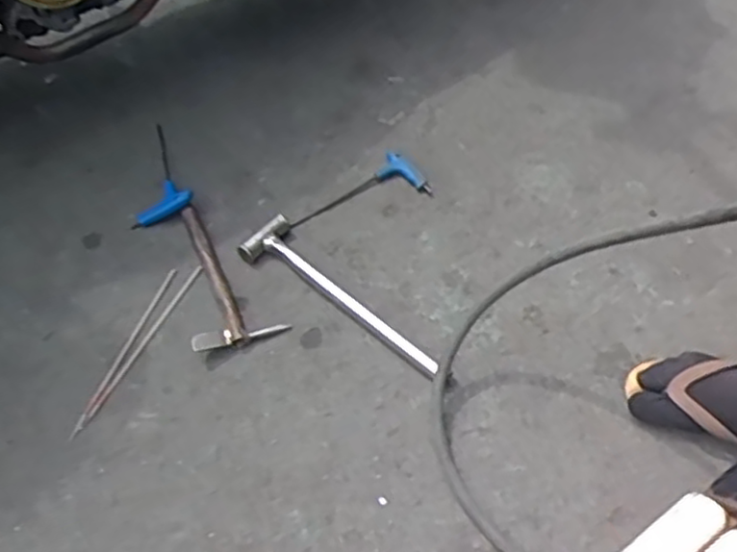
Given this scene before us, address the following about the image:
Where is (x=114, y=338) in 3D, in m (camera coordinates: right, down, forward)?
(-0.302, 0.074, 0.848)

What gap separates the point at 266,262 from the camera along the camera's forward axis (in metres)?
0.915

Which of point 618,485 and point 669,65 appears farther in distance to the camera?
point 669,65

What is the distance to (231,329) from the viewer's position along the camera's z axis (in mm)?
833

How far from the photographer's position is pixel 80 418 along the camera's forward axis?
2.572ft

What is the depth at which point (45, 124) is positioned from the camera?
102.2 centimetres

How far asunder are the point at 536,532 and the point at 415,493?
0.420 ft

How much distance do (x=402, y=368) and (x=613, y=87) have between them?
597 millimetres

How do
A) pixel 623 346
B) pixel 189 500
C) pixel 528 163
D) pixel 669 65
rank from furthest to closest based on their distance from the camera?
pixel 669 65, pixel 528 163, pixel 623 346, pixel 189 500

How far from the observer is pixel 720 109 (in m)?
1.084

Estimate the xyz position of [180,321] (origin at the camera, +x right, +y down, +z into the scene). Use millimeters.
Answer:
(-228, 55, 864)

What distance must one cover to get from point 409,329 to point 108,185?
453 millimetres

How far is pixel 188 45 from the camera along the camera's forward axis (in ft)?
3.791

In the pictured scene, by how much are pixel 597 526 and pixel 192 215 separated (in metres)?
0.612

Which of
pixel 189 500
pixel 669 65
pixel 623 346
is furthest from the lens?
pixel 669 65

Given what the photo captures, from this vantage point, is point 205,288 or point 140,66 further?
point 140,66

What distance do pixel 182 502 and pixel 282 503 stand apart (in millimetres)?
104

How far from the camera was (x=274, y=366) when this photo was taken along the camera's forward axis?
2.735 feet

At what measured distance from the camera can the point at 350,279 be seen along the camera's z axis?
3.018ft

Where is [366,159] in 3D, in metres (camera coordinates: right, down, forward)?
(-0.003, -0.167, 1.022)

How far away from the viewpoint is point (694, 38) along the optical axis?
1.177 metres

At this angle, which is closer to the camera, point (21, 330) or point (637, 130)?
point (21, 330)

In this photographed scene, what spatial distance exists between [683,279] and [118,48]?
0.858 metres
